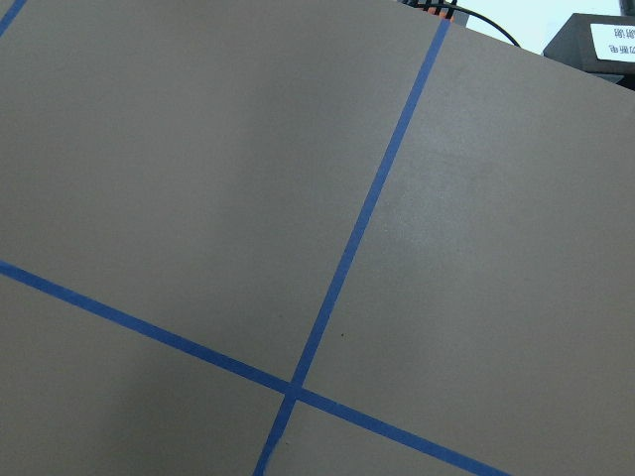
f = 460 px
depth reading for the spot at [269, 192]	41 cm
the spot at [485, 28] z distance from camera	57 cm
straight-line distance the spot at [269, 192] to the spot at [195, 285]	10 cm
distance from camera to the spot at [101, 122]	42 cm
